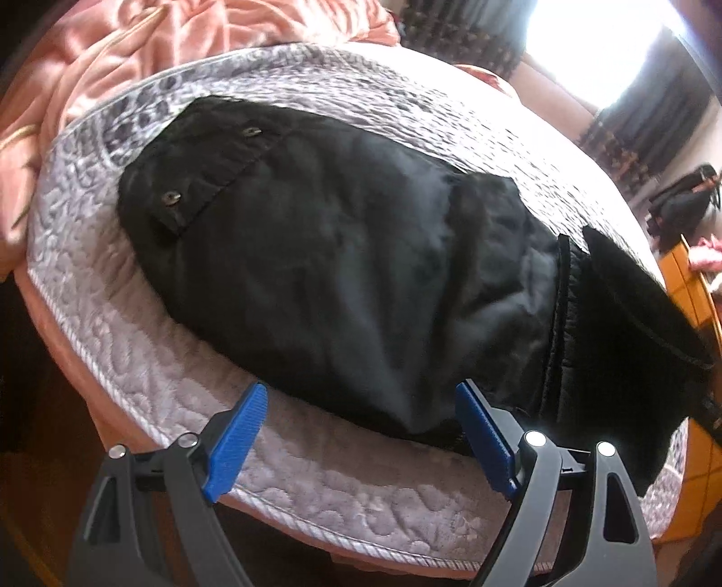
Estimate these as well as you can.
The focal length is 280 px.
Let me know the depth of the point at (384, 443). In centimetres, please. Approximately 15.7 centimetres.
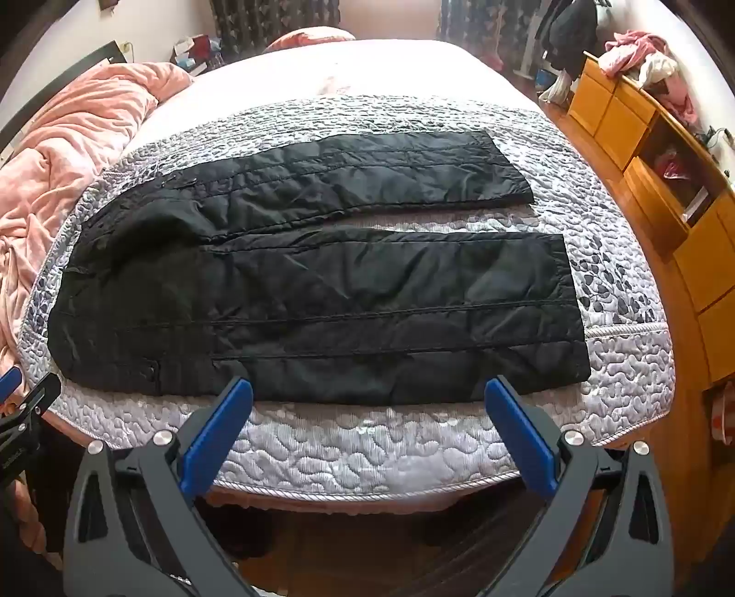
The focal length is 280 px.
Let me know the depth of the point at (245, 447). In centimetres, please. Approximately 25.5 centimetres.
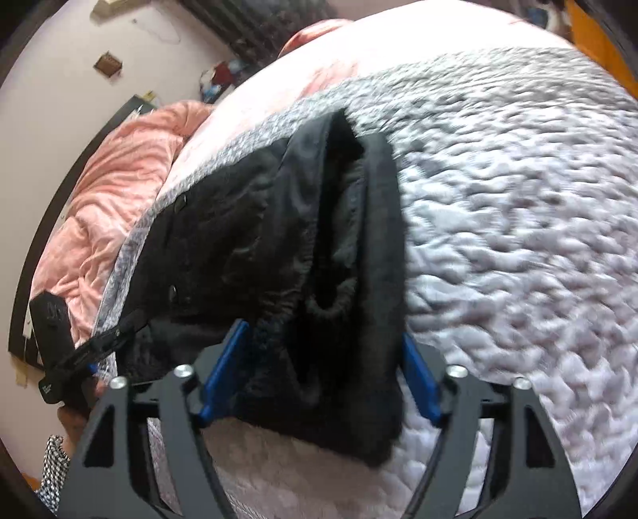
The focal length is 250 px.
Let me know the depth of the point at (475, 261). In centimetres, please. Approximately 12.6 centimetres.
